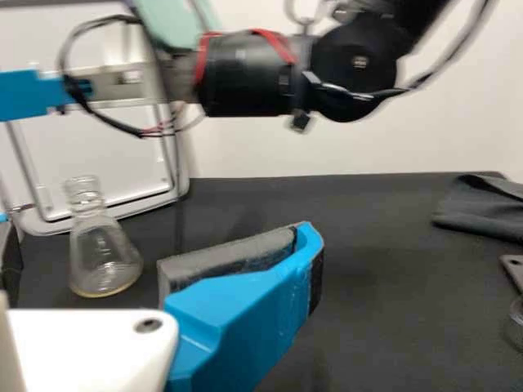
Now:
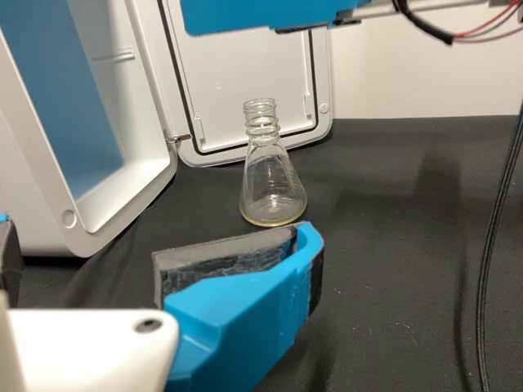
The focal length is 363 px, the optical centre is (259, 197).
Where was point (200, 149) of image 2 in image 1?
[47, 217]
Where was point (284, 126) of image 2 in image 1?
[139, 190]
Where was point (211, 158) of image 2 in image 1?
[59, 225]
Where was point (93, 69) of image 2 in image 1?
out of view
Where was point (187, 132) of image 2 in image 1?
[31, 201]
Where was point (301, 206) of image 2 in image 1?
[137, 271]
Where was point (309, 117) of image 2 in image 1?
[164, 180]
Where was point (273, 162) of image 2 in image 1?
[101, 232]
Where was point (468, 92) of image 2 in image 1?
[300, 155]
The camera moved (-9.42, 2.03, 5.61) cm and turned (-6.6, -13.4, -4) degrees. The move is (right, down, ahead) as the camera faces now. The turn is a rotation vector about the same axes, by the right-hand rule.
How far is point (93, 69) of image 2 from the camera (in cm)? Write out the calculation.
Same point in image 1: out of view, so can't triangulate
Depth ≈ 52.5 cm
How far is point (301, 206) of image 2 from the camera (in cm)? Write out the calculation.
Same point in image 1: (137, 271)
Lens distortion: small
With the camera's turn undone = (137, 271) rotated by (6.6, 13.4, 4) degrees = (224, 220)
Shift in x = 224 − 301 = -77 px
Pixels from centre = 224 − 259 = -35 px
Depth = (focal length × move right − pixels from centre × move ahead) ÷ shift = (363 × (-9.42) − (-35) × 5.61) ÷ (-77) = (-3419.46 − (-196.35)) ÷ (-77) = -3223.11 ÷ (-77) = 41.9 cm
